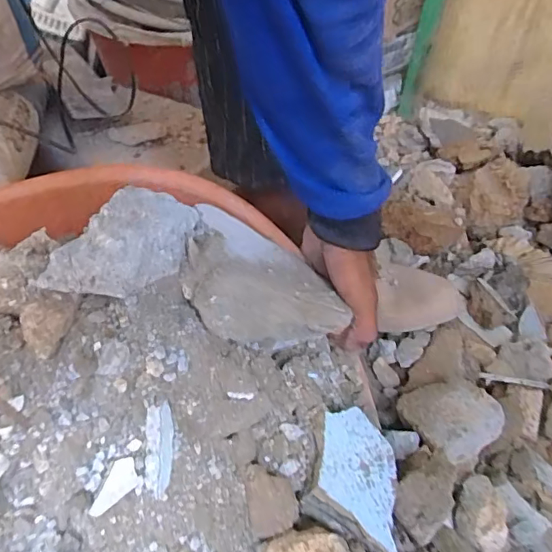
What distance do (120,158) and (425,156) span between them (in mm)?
514

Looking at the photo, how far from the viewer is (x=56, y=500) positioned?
32.9 centimetres

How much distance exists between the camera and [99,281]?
0.340 meters

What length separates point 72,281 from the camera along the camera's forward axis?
336 mm

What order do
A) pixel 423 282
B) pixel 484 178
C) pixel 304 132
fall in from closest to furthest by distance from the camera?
pixel 304 132, pixel 423 282, pixel 484 178

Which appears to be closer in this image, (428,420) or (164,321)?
(164,321)

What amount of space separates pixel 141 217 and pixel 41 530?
0.214 metres

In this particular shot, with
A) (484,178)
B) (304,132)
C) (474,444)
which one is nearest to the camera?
(304,132)

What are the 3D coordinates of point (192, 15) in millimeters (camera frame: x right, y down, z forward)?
(-71, -223, 443)

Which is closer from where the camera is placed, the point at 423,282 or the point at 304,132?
the point at 304,132

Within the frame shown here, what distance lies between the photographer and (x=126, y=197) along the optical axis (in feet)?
1.266

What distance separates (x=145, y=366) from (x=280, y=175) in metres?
0.249

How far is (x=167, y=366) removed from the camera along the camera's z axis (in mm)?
361

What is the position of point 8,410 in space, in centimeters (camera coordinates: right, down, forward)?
(-17.3, 8.7, 33.4)

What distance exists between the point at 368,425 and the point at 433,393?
8.9cm

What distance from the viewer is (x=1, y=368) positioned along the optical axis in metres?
0.345

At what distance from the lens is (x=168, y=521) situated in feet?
1.113

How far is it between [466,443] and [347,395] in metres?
0.101

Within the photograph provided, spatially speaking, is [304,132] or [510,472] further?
[510,472]

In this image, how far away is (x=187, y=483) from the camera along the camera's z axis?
0.348m

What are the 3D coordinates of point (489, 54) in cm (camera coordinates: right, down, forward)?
(39.6, -41.1, 95.6)

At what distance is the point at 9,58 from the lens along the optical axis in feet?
2.022

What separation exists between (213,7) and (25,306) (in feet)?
0.902
